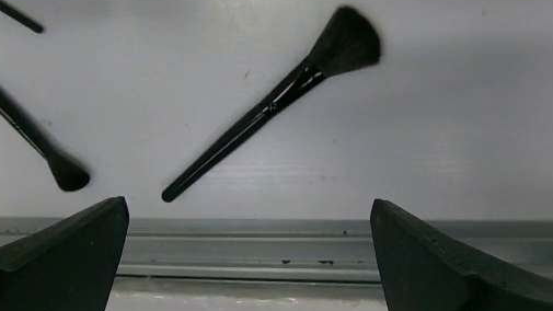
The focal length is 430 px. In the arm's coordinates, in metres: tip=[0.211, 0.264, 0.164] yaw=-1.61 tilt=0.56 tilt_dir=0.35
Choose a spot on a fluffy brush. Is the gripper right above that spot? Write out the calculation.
Fluffy brush: at (347, 46)
Where the gripper would land: (309, 107)
Error right in the picture ≈ 0.022 m
Error up in the picture ≈ 0.041 m
Picture right, in the arm's axes = (cos(yaw), sin(yaw)) = (cos(-1.61), sin(-1.61)) = (-0.039, -0.999)
Picture up, in the arm's axes = (-sin(yaw), cos(yaw)) = (0.999, -0.039)
Move = error right × picture right + error up × picture up = 0.022 × (-0.039, -0.999) + 0.041 × (0.999, -0.039) = (0.040, -0.024) m
New position = tip + move = (0.211, 0.264) + (0.040, -0.024) = (0.251, 0.240) m
Length of the move = √(0.040² + (-0.024)²) = 0.047 m
Lined up (within 0.02 m)? 0.047 ≥ 0.02, so no
